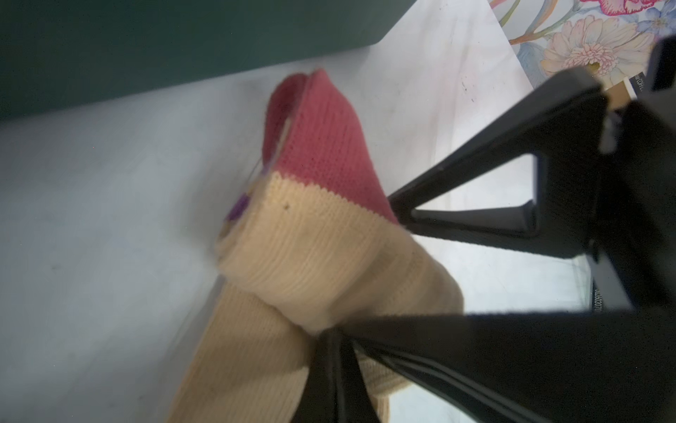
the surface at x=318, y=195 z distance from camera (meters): 0.062
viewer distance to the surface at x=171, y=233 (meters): 0.082
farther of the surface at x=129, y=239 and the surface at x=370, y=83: surface at x=370, y=83
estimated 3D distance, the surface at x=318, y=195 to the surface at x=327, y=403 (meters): 0.050
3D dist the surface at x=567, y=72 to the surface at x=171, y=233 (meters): 0.137
